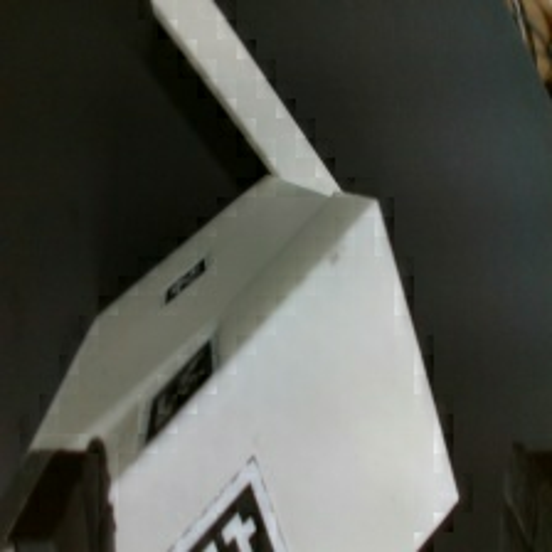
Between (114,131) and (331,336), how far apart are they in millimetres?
188

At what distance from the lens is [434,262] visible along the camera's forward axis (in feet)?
0.98

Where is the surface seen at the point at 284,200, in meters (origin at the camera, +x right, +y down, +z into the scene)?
(0.002, -0.018, 0.180)

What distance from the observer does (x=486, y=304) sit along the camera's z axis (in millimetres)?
314

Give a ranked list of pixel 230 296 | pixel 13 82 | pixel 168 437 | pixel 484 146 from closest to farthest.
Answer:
pixel 168 437, pixel 230 296, pixel 13 82, pixel 484 146

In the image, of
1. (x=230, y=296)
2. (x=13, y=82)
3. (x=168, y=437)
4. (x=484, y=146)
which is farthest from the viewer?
(x=484, y=146)

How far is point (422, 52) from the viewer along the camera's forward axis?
11.10 inches

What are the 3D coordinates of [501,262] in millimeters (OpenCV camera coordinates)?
(178, -4, 314)

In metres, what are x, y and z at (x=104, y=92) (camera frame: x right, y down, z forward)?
(-0.106, -0.061, 0.236)

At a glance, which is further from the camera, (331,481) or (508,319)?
(508,319)

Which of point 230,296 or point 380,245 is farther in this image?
point 230,296

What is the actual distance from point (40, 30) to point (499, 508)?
395 mm

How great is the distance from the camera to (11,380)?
0.24 m

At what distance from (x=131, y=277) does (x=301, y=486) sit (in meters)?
0.18

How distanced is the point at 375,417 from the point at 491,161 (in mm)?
251

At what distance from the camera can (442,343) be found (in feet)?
1.00

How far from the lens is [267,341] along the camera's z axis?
100mm

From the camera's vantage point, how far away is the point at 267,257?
0.14 m

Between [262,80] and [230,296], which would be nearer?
[230,296]

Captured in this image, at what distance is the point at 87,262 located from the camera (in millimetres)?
242

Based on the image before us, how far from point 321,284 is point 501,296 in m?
0.27

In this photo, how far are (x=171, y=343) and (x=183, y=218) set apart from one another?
0.12 meters

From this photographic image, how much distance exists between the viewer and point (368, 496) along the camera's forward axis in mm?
108
